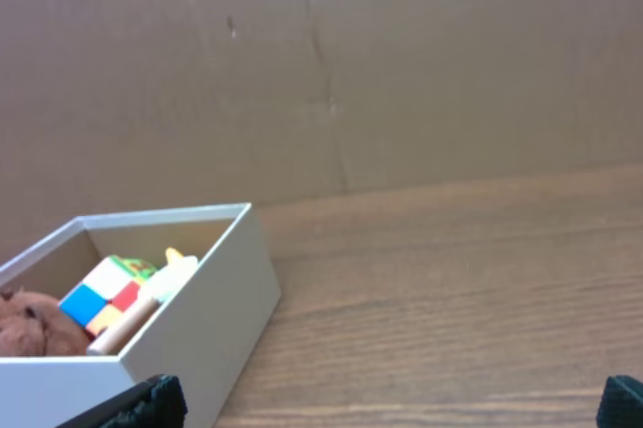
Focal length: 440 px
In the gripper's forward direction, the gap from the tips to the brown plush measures 17cm.
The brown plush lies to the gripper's left.
